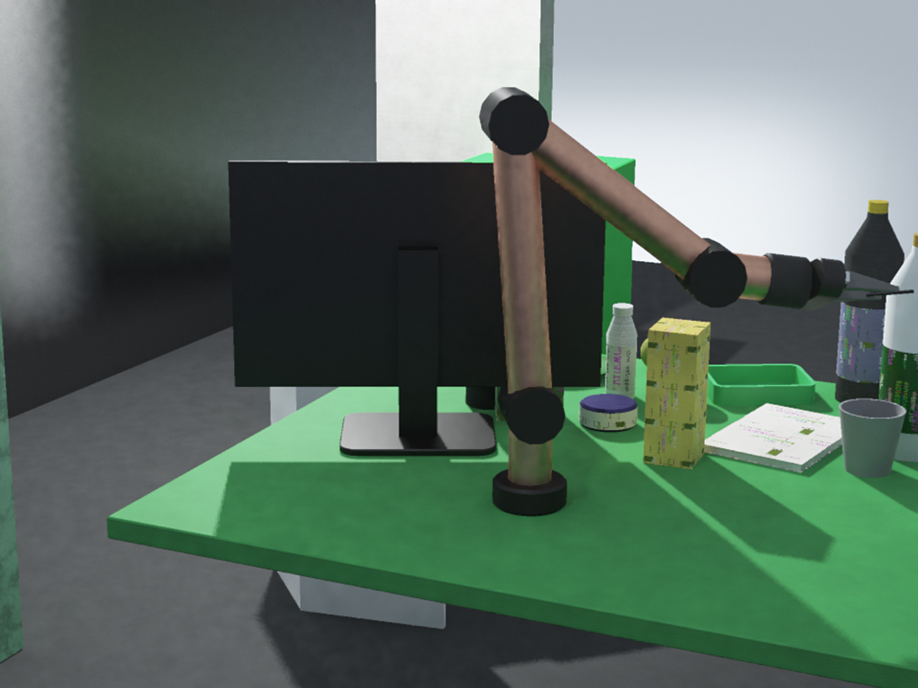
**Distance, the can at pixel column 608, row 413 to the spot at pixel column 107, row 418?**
3.05 m.

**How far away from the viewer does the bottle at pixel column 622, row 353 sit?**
2.55 m.

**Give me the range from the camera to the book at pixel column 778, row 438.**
2.36 m.

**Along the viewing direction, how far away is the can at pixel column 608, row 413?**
2.41 m.

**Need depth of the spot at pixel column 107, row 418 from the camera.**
5.16 m.

